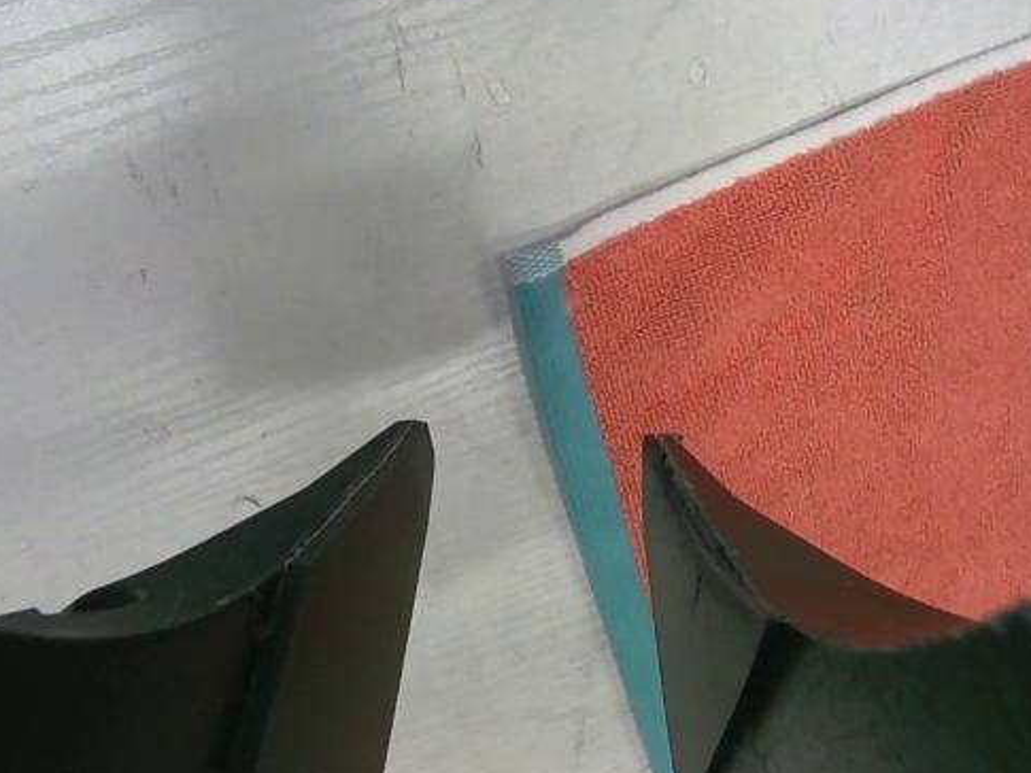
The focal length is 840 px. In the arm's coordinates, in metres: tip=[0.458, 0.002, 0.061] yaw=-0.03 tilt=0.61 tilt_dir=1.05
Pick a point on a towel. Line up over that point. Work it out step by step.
Towel: at (940, 321)
Spot straight below the gripper: (481, 364)
Offset right in the picture ≈ 0.127 m
Offset up in the picture ≈ -0.003 m
Picture right, in the arm's axes = (cos(yaw), sin(yaw)) = (cos(-0.03), sin(-0.03)) = (1.000, -0.030)
Picture up, in the arm's axes = (-sin(yaw), cos(yaw)) = (0.030, 1.000)
Move = offset right × picture right + offset up × picture up = 0.127 × (1.000, -0.030) + (-0.003) × (0.030, 1.000) = (0.127, -0.007) m
New position = tip + move = (0.458, 0.002) + (0.127, -0.007) = (0.585, -0.005) m
Distance to move = √(0.127² + (-0.007)²) = 0.127 m
Lined up already (within 0.02 m)? 0.127 ≥ 0.02, so no
